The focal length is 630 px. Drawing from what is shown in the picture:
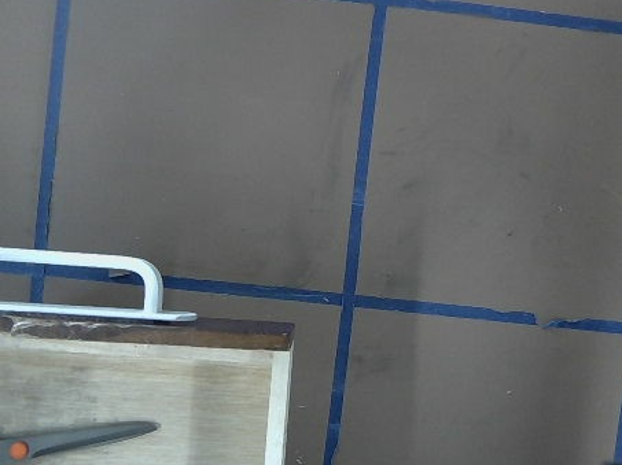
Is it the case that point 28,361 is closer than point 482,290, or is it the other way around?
point 28,361

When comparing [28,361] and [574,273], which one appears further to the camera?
[574,273]

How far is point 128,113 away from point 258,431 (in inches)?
10.69

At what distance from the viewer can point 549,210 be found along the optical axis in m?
0.499

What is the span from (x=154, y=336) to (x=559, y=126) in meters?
0.354

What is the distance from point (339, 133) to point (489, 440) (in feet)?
0.909

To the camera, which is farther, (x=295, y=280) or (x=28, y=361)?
(x=295, y=280)

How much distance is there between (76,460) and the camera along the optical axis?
14.93 inches

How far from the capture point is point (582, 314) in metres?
0.500

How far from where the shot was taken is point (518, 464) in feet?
1.658

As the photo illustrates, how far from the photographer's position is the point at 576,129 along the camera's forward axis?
49.7 centimetres

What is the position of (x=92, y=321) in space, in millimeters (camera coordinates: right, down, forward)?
(-108, 44, 323)

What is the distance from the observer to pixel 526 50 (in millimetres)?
496

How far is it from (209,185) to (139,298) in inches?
4.13

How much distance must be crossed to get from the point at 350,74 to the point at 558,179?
7.32 inches

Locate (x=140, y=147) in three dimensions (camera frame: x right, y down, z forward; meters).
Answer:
(-0.132, -0.066, 0.508)

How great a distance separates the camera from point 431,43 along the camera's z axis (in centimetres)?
49.9

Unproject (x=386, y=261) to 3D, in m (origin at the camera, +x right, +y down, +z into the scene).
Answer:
(0.060, 0.023, 0.505)

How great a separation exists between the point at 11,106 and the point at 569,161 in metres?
0.440

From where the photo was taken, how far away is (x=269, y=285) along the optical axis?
1.667 feet

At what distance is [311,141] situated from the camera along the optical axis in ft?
1.653
